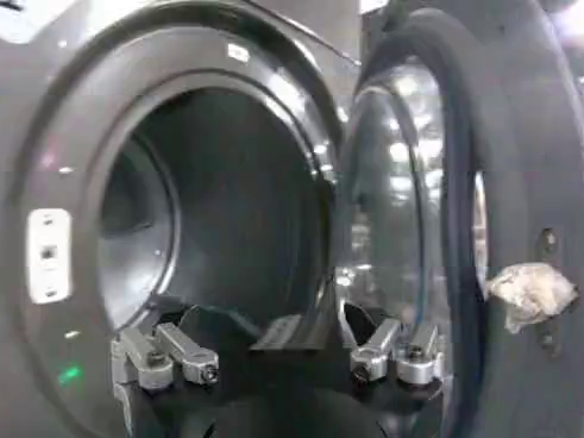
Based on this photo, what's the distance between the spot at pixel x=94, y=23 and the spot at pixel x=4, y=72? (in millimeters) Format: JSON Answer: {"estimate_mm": 96}
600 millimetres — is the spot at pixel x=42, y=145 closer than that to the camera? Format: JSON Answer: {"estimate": true}
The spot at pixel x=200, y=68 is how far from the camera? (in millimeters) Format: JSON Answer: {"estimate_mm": 471}
